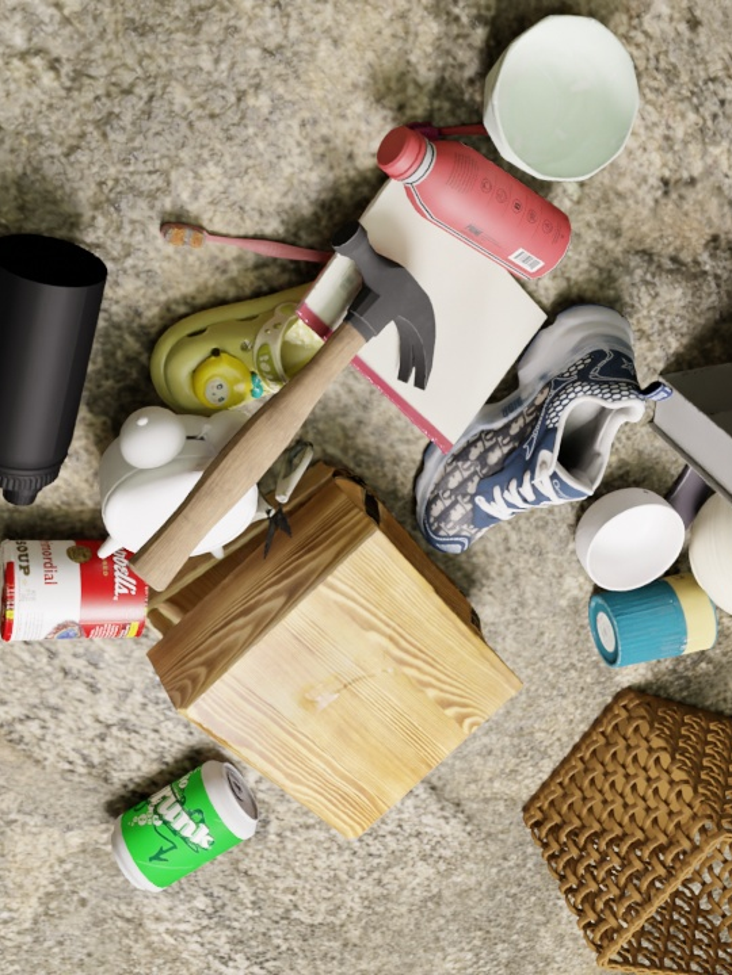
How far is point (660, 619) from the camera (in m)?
1.258
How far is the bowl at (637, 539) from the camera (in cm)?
122.3
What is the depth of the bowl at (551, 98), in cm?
92.4
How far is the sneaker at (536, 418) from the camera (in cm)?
108.5
